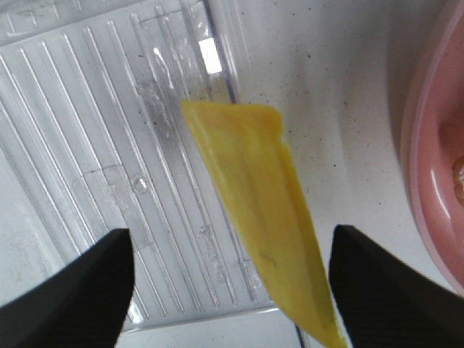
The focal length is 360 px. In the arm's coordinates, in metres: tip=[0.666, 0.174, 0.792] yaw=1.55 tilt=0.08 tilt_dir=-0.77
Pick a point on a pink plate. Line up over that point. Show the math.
Pink plate: pixel (433, 116)
Going straight down, the gripper lands at: (232, 222)
Error right in the picture ≈ 0.081 m
Error up in the picture ≈ 0.035 m
Picture right, in the arm's axes = (cos(yaw), sin(yaw)) = (cos(1.55), sin(1.55)) = (0.021, 1.000)
Picture up, in the arm's axes = (-sin(yaw), cos(yaw)) = (-1.000, 0.021)
Move = error right × picture right + error up × picture up = 0.081 × (0.021, 1.000) + 0.035 × (-1.000, 0.021) = (-0.033, 0.082) m
Target = tip + move = (0.666, 0.174) + (-0.033, 0.082) = (0.633, 0.256) m
Distance to move = √((-0.033)² + 0.082²) = 0.088 m
Lined up to begin with (within 0.02 m)? 0.088 ≥ 0.02, so no
